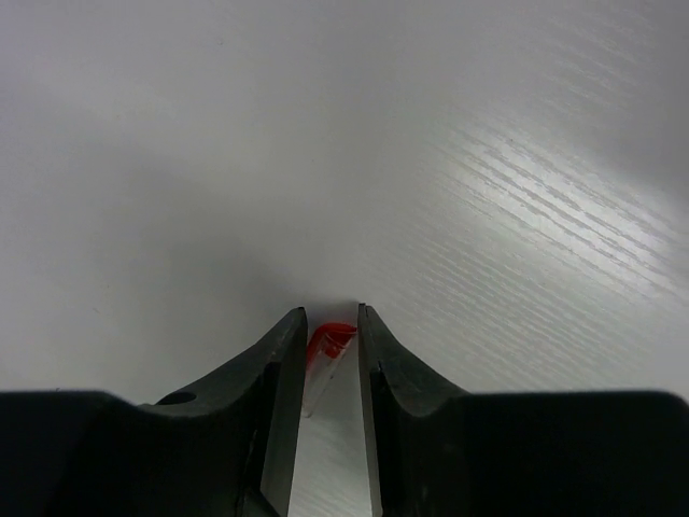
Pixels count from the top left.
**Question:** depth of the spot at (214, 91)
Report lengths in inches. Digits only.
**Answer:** 5.8

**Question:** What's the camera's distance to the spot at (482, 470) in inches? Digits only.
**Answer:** 1.2

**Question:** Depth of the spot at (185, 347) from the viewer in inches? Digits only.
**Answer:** 6.2

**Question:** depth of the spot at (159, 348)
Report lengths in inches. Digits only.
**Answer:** 6.2

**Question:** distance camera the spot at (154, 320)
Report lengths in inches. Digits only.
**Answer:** 6.2

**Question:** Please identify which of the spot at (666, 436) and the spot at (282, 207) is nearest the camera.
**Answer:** spot at (666, 436)

